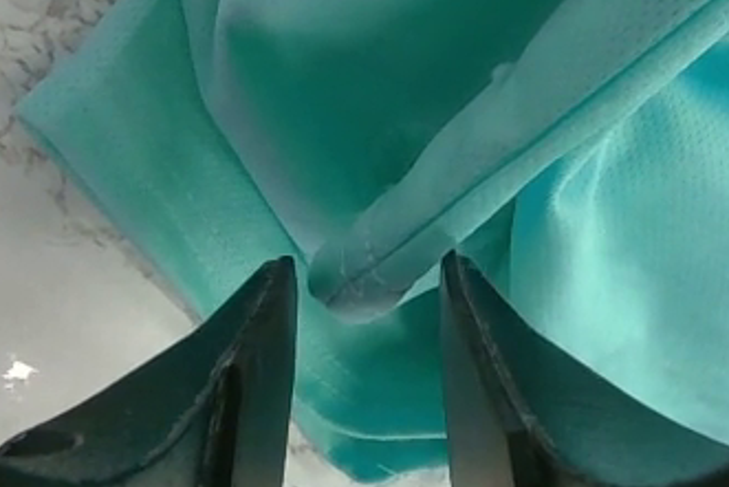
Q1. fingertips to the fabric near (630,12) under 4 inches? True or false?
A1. true

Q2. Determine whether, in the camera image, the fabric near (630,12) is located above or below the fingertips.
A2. above

